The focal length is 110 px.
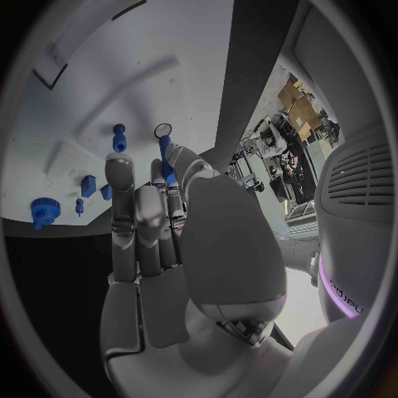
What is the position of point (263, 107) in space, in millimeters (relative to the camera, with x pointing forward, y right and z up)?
(1462, 1146, 1250)

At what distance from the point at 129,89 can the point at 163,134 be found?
67 millimetres

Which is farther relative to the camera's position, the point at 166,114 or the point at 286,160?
the point at 286,160

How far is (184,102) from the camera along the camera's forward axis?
10.6 centimetres

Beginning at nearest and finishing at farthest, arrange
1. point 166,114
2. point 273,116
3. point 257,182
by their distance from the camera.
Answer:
point 166,114 < point 257,182 < point 273,116

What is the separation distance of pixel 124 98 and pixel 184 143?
11.3 centimetres

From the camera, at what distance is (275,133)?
5.864 ft

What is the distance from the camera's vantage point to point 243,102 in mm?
145

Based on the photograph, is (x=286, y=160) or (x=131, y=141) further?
(x=286, y=160)

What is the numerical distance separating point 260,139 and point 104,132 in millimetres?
2809

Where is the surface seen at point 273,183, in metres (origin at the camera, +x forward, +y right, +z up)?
(2.593, 2.114, 0.324)

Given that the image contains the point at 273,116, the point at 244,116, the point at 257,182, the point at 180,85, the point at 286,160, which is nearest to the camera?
the point at 180,85

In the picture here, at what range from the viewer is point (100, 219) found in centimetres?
24.9

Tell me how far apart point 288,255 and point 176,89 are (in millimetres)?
512

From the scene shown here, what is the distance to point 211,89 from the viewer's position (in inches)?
4.13

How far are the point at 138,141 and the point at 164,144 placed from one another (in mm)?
33

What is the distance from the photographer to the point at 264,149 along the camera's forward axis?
2.155 m

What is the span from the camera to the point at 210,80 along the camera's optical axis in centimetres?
9.5

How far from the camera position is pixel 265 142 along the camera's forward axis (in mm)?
2380

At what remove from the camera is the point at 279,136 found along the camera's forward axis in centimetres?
176.4

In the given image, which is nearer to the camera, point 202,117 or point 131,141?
point 131,141

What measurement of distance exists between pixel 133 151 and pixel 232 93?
146 millimetres

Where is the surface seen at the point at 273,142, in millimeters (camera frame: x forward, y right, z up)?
(2198, 1890, 1081)
